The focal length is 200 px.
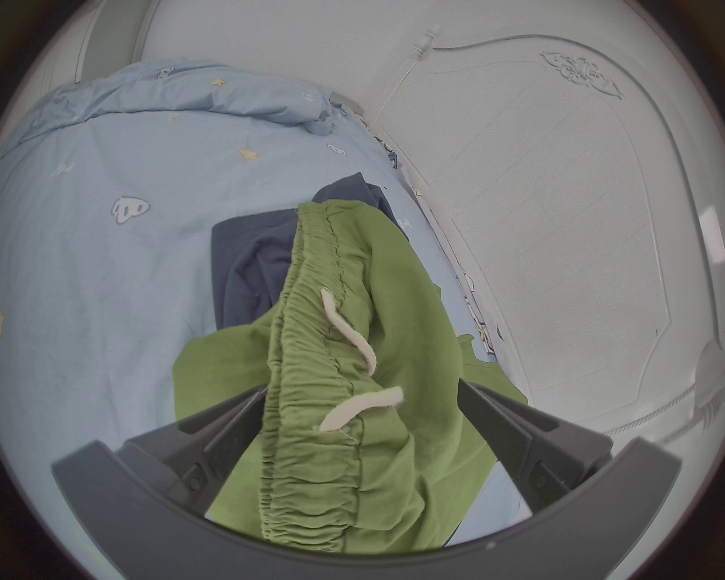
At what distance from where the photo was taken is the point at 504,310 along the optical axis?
32.8 centimetres

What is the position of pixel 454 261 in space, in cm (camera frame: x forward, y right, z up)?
(40.0, 20.4, 6.3)

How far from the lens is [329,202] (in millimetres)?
197

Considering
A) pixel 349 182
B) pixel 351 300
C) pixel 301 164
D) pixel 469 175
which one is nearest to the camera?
pixel 351 300

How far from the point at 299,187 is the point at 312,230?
16.0 centimetres

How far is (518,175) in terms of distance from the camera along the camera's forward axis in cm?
28.6

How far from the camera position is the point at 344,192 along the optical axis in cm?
21.8

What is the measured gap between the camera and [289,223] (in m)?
0.203

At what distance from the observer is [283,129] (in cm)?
33.8

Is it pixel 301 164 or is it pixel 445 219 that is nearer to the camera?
pixel 301 164

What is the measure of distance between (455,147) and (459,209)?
18.0 centimetres

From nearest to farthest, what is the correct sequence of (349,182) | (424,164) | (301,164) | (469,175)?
1. (349,182)
2. (301,164)
3. (469,175)
4. (424,164)

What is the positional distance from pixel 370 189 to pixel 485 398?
10.03 inches

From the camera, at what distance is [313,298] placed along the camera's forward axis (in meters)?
0.107

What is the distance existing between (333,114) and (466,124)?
17.90 inches

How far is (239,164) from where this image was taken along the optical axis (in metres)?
0.225

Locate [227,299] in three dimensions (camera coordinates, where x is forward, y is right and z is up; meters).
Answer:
(0.136, -0.105, -0.007)

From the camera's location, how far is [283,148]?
11.76 inches

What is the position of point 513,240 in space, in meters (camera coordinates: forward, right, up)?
(0.311, 0.293, 0.096)

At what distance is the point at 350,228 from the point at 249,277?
0.099 m

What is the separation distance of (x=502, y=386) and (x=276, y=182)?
17.09 inches

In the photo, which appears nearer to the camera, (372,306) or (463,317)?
(372,306)

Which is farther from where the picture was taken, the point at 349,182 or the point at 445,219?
the point at 445,219
